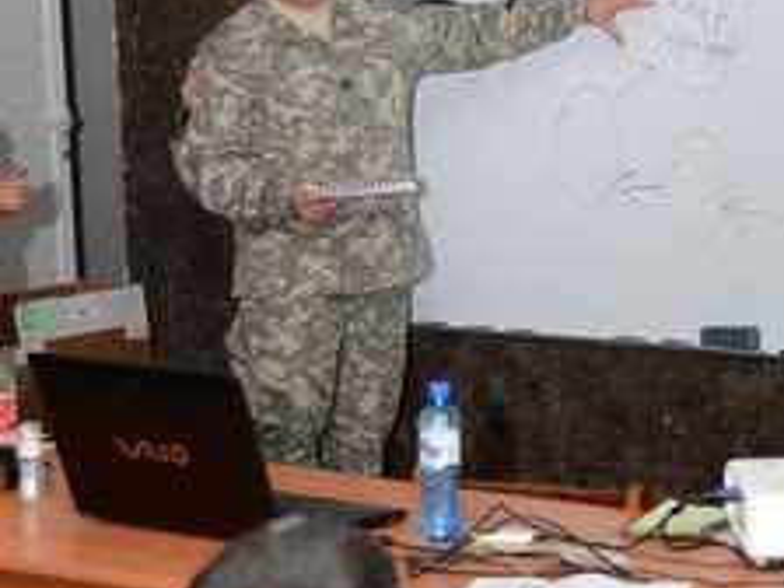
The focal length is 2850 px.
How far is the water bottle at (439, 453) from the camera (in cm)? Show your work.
Endpoints: (439, 379), (438, 546)
True size: about 26.5 cm
Size in pixels = sqrt((439 - 438)^2 + (546 - 379)^2) = 167 px
Distance = focal length * true size / size in pixels = 2850 * 26.5 / 167 = 452.2 cm
